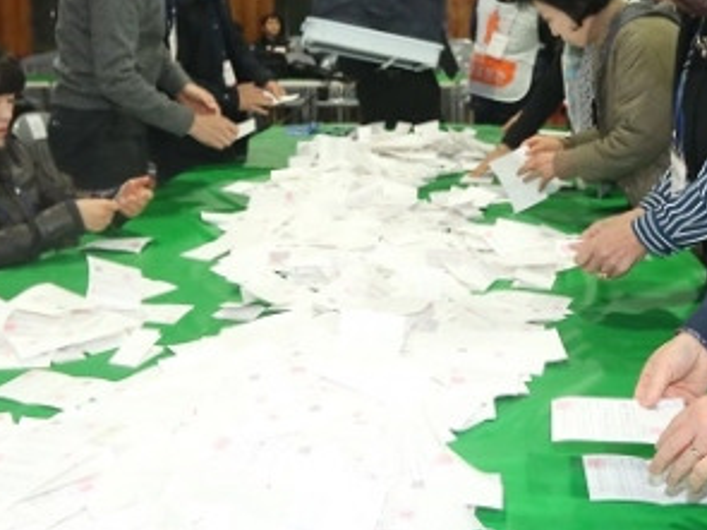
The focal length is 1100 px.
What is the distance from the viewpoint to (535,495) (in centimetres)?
118

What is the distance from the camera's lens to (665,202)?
193 centimetres

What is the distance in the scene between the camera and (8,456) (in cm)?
119

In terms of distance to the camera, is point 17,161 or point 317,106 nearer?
point 17,161

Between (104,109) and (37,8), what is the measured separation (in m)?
6.09

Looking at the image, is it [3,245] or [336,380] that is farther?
[3,245]

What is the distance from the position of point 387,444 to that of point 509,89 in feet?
14.0

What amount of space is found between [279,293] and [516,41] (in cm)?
372

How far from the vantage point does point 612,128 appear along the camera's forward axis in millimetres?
2584

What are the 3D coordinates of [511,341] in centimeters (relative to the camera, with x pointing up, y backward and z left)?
(-11, -165, -24)

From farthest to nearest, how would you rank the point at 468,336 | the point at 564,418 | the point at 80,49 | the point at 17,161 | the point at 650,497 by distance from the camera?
the point at 80,49, the point at 17,161, the point at 468,336, the point at 564,418, the point at 650,497

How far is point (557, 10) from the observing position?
2.66 metres

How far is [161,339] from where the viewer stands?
1.71 metres

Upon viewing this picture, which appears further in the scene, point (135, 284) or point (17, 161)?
point (17, 161)

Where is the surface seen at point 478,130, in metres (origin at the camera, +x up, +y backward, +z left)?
(0.51, -4.21, -0.48)

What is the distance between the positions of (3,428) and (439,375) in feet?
1.83

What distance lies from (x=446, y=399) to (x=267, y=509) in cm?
38

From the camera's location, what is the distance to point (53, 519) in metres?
1.06

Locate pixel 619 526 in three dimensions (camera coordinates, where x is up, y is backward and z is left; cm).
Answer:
(-26, -110, -26)

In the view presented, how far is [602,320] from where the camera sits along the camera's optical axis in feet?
6.01

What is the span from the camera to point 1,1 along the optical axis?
8.11m

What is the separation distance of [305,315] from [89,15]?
170 cm

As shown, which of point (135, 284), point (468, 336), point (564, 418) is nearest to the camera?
point (564, 418)
